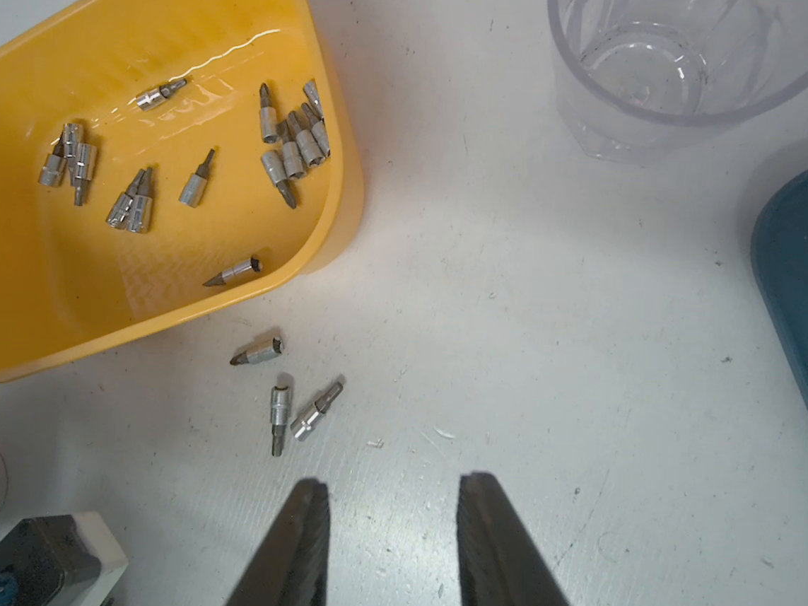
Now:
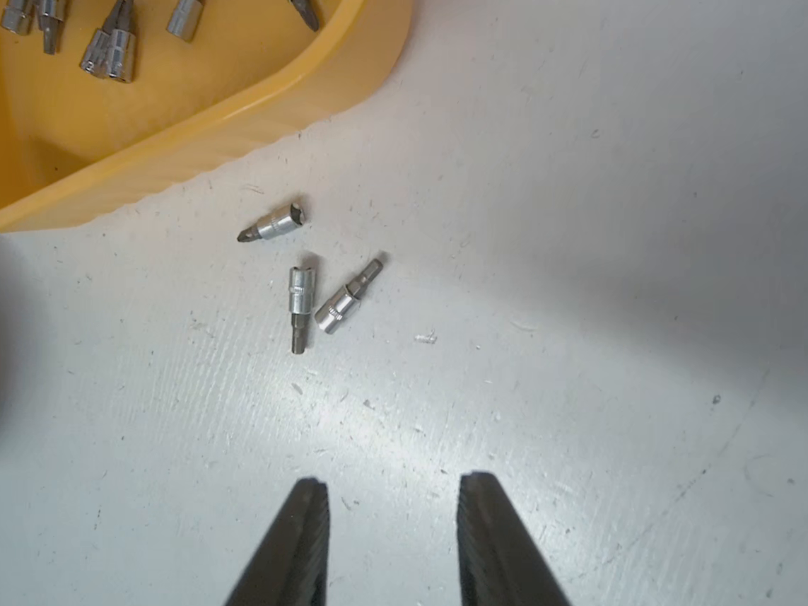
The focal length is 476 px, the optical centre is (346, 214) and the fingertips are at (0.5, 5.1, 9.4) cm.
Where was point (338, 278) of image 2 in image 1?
[308, 396]
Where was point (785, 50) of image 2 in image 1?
[607, 249]
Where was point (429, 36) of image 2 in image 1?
[376, 216]
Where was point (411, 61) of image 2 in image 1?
[363, 233]
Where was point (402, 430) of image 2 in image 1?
[357, 517]
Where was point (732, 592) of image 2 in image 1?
out of view
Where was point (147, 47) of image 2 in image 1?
[160, 207]
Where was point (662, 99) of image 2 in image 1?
[534, 275]
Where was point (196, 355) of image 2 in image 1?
[192, 456]
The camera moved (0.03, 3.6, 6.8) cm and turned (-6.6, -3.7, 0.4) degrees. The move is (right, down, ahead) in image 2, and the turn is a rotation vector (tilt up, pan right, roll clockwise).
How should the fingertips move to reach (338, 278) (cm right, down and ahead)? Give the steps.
In image 1: (308, 396)
Lens distortion: small, but non-square pixels can throw off triangulation
Depth by eye ~ 19.3 cm
Right of the camera ~ -0.3 cm
Down from the camera ~ 2.4 cm
From the fingertips = (right, down, depth) - fingertips = (-0.3, 2.4, 19.3) - (0.5, 5.1, 9.4) = (-0.8, -2.7, 9.9) cm
Between the fingers? no
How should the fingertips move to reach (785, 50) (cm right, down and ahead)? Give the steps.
In image 1: (607, 249)
Lens distortion: small, but non-square pixels can throw off triangulation
Depth by eye ~ 14.7 cm
Right of the camera ~ 13.6 cm
Down from the camera ~ -4.8 cm
From the fingertips = (right, down, depth) - fingertips = (13.6, -4.8, 14.7) - (0.5, 5.1, 9.4) = (13.1, -9.9, 5.3) cm
Between the fingers? no
